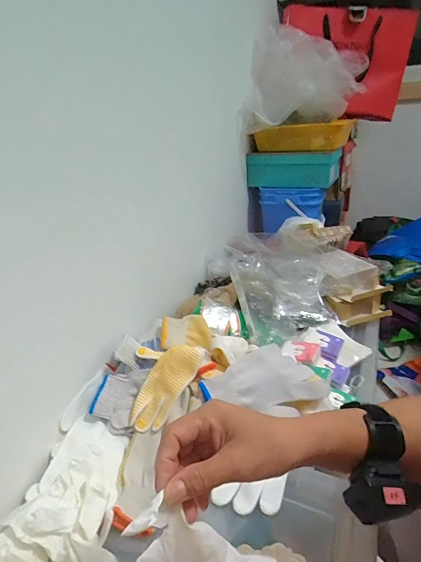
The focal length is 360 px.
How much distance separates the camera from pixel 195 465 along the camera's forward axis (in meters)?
0.281

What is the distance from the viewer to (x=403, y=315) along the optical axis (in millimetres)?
1384

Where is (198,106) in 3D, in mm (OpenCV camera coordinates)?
(-46, -694, 1439)

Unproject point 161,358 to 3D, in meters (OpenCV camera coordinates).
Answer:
(-0.085, 0.137, 0.635)

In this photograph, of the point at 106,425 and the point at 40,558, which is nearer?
the point at 40,558

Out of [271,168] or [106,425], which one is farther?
[271,168]

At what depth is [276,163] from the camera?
1302 millimetres

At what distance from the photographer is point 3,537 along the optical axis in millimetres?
477

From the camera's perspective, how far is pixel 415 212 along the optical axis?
7.361 ft

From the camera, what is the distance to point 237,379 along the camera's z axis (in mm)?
591

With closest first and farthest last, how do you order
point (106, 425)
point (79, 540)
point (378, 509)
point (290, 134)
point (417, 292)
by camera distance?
point (378, 509), point (79, 540), point (106, 425), point (290, 134), point (417, 292)

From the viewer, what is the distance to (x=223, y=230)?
1454mm

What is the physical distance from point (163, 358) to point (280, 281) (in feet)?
1.284

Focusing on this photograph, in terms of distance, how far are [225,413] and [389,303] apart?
1.323 meters

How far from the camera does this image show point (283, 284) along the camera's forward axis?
894 millimetres

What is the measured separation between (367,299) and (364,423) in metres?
0.638

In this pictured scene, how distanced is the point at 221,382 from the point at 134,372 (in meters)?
0.180

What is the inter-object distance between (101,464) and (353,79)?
52.61 inches

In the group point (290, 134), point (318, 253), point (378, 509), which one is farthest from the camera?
point (290, 134)

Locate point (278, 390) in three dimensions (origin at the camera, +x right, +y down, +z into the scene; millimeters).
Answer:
(112, 180, 596)

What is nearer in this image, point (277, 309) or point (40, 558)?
point (40, 558)

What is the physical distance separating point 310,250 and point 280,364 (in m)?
0.479

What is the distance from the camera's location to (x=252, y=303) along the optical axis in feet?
2.710
